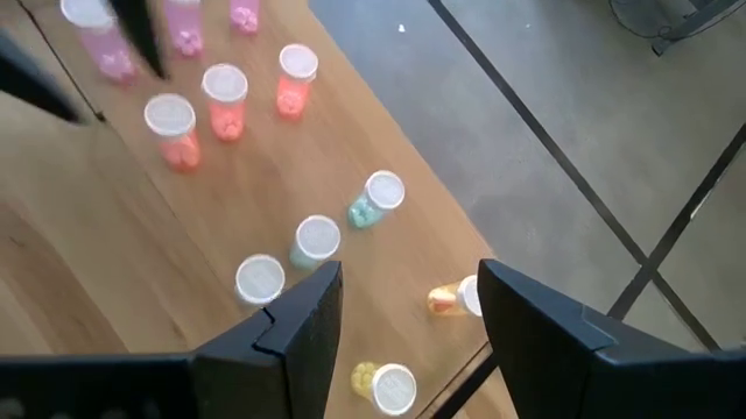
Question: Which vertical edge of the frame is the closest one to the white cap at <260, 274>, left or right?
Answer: left

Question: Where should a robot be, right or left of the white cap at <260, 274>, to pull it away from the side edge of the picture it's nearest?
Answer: right

